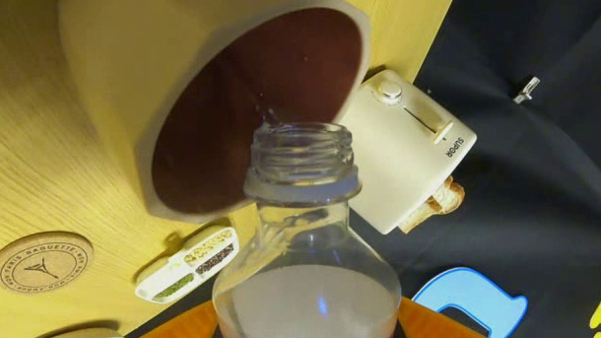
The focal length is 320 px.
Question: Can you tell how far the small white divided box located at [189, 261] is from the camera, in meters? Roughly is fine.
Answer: 0.36 m

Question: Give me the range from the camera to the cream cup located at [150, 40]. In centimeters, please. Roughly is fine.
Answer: 6 cm

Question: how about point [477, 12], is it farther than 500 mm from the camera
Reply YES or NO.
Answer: YES

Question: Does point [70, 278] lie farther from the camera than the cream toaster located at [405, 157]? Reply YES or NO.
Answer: NO

